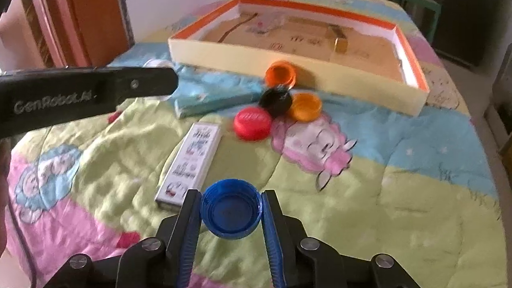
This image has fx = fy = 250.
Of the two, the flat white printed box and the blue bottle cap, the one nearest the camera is the blue bottle cap.
